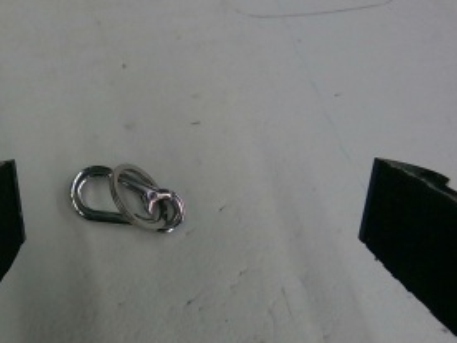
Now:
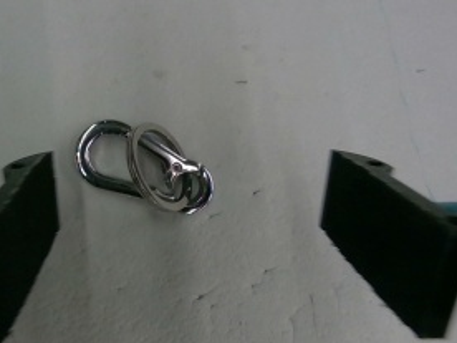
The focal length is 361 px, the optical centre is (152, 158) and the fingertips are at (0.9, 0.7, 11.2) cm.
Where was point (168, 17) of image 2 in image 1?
[129, 82]
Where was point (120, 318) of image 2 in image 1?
[123, 329]
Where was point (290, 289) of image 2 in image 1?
[264, 285]
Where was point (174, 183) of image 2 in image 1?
[152, 209]
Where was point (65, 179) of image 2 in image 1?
[64, 218]
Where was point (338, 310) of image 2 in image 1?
[308, 298]
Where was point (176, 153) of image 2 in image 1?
[150, 185]
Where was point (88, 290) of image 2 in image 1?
[94, 308]
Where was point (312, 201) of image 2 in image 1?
[269, 209]
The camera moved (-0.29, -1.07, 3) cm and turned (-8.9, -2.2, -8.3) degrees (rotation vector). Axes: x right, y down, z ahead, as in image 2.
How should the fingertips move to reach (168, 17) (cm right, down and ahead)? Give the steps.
Match in image 1: (129, 82)
Lens distortion: small, but there's too little parallax to triangulate reliably
Estimated depth: about 13.7 cm
Right of the camera = (x - centre x) * depth / focal length = (168 - 152) * 13.7 / 361 = 0.6 cm
Down from the camera = (y - centre y) * depth / focal length = (17 - 158) * 13.7 / 361 = -5.4 cm
From the fingertips = (right, down, depth) - fingertips = (0.6, -5.4, 13.7) - (0.9, 0.7, 11.2) = (-0.3, -6.1, 2.5) cm
Between the fingers? no
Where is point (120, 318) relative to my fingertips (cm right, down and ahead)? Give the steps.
Match in image 1: (123, 329)
Lens distortion: small
Corrected for the turn = (123, 329) rotated by (8.9, 2.2, 8.3) degrees = (119, 260)
Disparity in y = 260 - 318 = -58 px
Pixels from centre = 260 - 158 = 102 px
Depth = (focal length * move down - pixels from centre * move ahead) / disparity = (361 * (-1.07) - 102 * 3) / (-58) = (-386.27 - 306) / (-58) = -692.27 / (-58) = 11.9 cm
Right of the camera = (x - centre x) * depth / focal length = (120 - 152) * 11.9 / 361 = -1.1 cm
Down from the camera = (y - centre y) * depth / focal length = (318 - 158) * 11.9 / 361 = 5.3 cm
From the fingertips = (right, down, depth) - fingertips = (-1.1, 5.3, 11.9) - (0.9, 0.7, 11.2) = (-2.0, 4.6, 0.7) cm
Between the fingers? no
